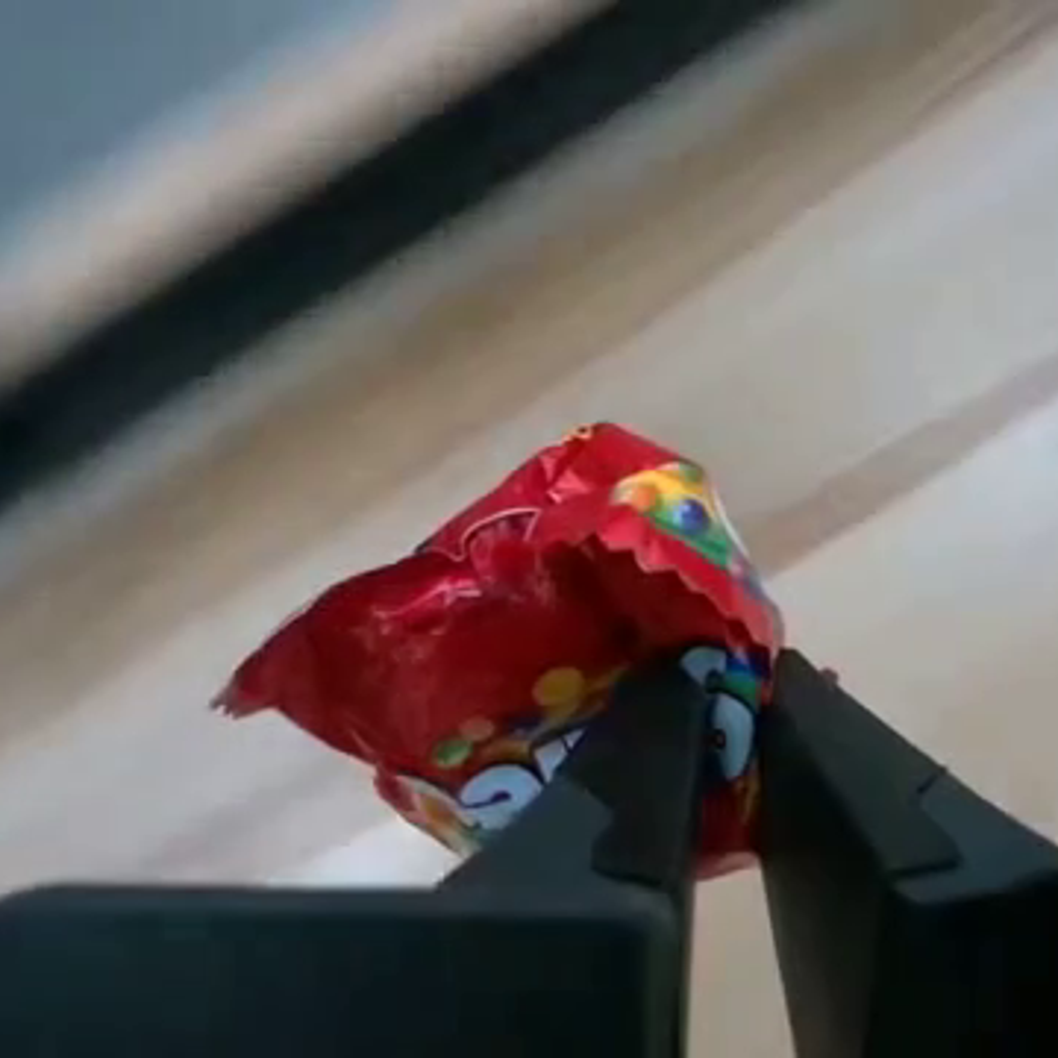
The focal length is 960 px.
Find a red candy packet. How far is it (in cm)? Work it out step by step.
Position in the image: (445, 665)
Opposite edges: (443, 843), (678, 459)
Size in the image = √((678 - 443)² + (843 - 459)²) = 450 px
Real size ≈ 5.2 cm
Depth = focal length · real size / size in the image = 960 · 5.2 / 450 = 11.1 cm
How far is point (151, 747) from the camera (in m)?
0.19
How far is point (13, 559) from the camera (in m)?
0.19
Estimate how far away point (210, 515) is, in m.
0.19
